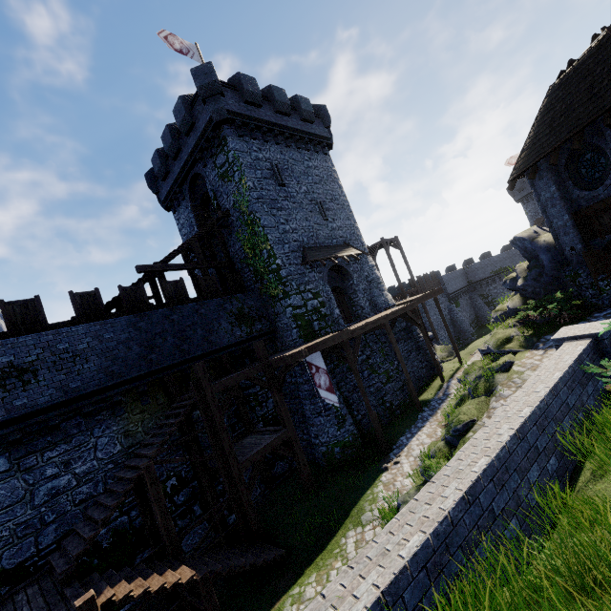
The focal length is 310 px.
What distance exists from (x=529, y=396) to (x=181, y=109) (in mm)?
22622

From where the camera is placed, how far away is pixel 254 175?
1847 cm

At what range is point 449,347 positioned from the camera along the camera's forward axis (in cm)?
2886

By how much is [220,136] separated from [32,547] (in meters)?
20.2

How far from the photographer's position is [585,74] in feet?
40.9

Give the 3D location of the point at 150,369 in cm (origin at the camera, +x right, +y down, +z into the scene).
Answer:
(-661, 275, 1302)

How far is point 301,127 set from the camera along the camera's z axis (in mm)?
22328

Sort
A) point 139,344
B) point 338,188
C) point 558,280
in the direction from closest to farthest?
point 139,344 < point 558,280 < point 338,188

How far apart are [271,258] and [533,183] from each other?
1428cm

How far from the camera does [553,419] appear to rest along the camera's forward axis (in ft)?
16.5

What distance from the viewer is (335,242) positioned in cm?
2175

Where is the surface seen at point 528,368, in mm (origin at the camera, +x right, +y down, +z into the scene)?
(8654, 2427, 11859)

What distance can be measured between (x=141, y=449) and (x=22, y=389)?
432 centimetres

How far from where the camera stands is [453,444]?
10.6 meters

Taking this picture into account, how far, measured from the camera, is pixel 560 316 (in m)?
15.0

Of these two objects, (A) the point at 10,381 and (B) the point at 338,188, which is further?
(B) the point at 338,188

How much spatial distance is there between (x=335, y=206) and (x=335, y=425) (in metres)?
15.6

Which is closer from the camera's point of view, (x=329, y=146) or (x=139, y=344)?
(x=139, y=344)

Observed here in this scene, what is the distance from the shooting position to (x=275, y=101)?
809 inches

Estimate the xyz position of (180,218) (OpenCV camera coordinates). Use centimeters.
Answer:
(-983, -689, 2411)

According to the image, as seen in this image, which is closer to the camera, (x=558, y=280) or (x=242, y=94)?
(x=558, y=280)

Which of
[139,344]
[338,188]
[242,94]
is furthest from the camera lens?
[338,188]

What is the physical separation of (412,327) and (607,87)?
15748mm
